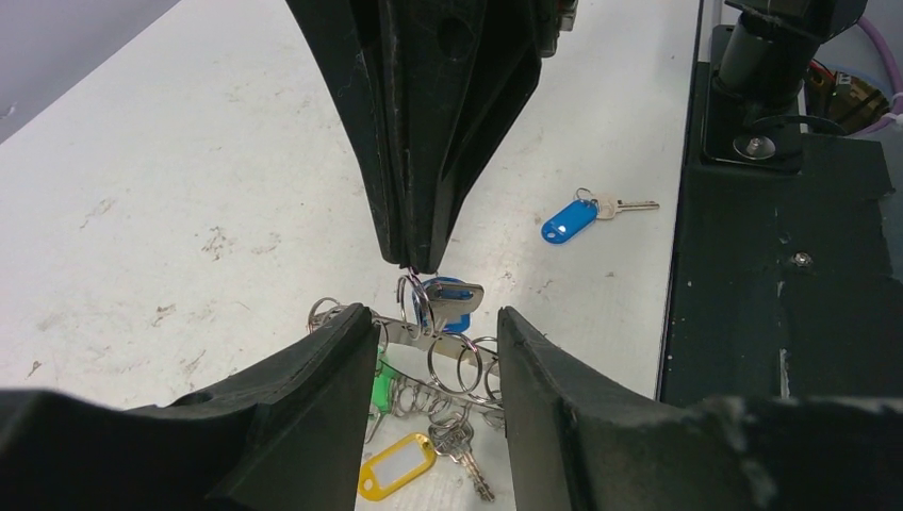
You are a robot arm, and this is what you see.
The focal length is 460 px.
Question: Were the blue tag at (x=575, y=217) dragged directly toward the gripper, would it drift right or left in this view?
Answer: left

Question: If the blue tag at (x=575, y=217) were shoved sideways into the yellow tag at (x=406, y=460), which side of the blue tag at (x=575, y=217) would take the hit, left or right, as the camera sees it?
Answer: left

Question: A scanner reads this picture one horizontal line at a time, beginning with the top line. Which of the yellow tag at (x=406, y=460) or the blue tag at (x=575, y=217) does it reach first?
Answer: the blue tag

